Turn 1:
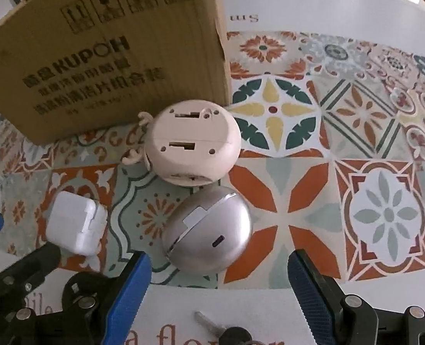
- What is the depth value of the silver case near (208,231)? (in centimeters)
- 13.8 cm
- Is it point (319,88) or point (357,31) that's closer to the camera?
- point (319,88)
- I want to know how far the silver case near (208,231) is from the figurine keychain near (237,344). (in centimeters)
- 8.1 cm
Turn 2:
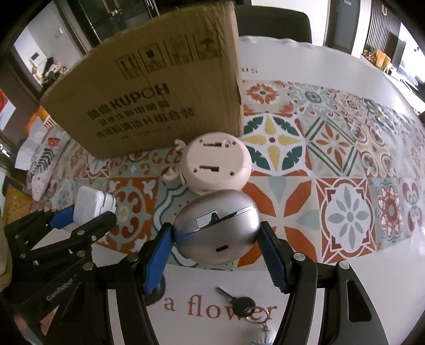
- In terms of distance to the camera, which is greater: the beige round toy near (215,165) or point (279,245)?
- the beige round toy near (215,165)
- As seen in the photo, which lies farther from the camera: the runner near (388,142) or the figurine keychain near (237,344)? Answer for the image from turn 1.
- the runner
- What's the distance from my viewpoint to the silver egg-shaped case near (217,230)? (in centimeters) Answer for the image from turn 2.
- 9.8 cm
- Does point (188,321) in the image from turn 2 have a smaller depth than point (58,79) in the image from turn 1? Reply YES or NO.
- YES
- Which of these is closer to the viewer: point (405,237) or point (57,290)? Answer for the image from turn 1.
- point (405,237)
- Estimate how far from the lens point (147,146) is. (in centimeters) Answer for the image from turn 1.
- 16.6 cm
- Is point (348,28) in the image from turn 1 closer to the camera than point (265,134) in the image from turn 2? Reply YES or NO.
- NO
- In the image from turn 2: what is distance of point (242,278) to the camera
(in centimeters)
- 13.7 cm
